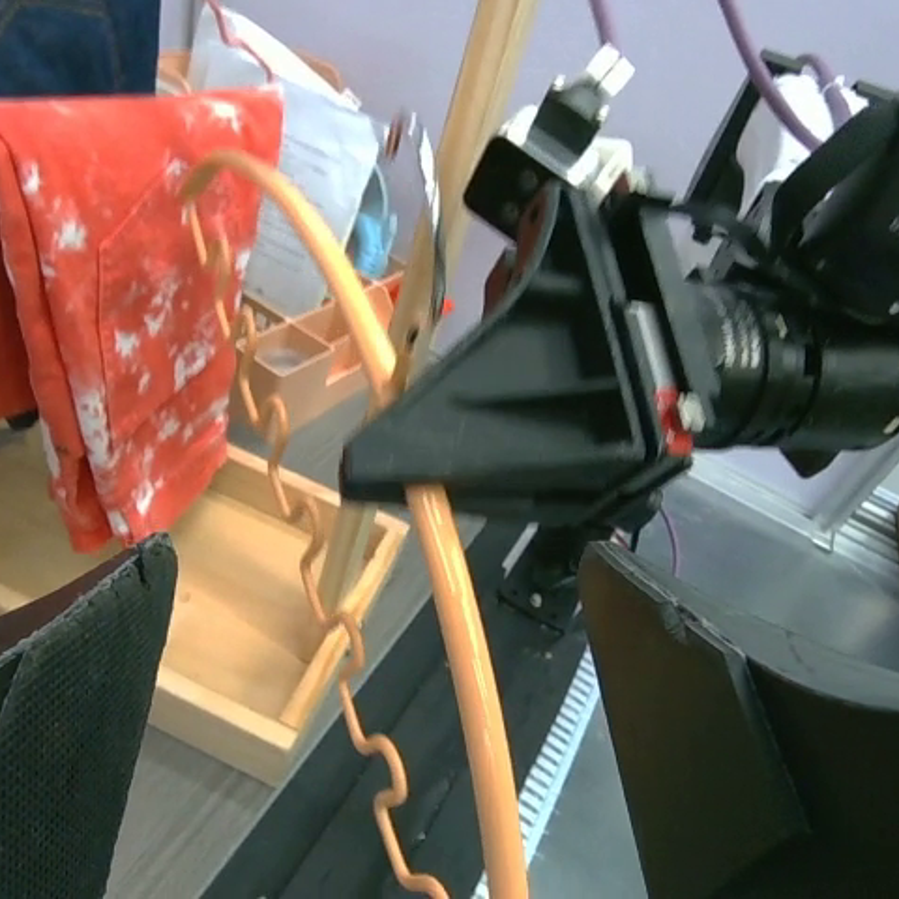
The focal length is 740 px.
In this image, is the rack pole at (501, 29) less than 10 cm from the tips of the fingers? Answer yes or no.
no
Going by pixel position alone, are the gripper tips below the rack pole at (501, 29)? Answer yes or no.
yes
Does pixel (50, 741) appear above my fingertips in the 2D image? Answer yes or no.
no
